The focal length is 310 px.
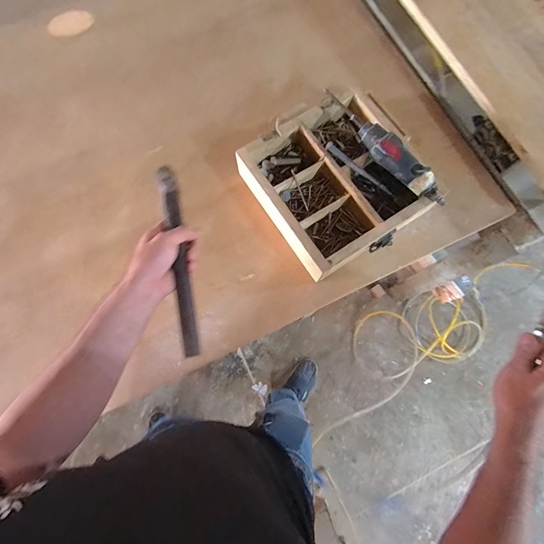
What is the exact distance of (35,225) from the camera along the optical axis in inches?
26.58

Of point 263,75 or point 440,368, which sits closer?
point 263,75

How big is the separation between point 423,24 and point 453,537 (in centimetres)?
95.5

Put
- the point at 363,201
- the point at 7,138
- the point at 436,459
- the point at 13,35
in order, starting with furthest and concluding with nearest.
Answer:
the point at 436,459
the point at 13,35
the point at 7,138
the point at 363,201

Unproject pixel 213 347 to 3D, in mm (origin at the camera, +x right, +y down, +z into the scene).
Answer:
(-115, 148, 600)

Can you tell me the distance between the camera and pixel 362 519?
1.19 m

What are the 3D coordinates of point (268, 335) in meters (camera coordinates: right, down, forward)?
(-0.015, 0.292, 1.399)

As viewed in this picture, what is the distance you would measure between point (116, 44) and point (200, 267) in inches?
25.70

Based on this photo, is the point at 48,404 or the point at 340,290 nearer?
the point at 48,404

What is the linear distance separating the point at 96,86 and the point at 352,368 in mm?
1331

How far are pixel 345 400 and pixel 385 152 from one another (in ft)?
3.56

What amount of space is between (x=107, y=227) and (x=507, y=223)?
913 mm

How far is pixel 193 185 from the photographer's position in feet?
2.22

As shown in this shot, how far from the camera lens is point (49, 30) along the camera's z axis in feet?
2.56

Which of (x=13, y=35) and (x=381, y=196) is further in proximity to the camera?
(x=13, y=35)

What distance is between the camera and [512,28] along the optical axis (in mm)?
713

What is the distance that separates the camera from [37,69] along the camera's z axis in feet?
2.52

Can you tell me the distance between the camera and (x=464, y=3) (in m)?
0.73

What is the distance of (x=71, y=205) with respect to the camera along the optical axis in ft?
2.25

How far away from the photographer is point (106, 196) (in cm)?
68.8

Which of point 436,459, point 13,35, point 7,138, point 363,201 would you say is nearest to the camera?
point 363,201

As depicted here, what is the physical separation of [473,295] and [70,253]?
1.62 m

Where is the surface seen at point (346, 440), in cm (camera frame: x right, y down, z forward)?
(31.1, 70.6, 128.6)
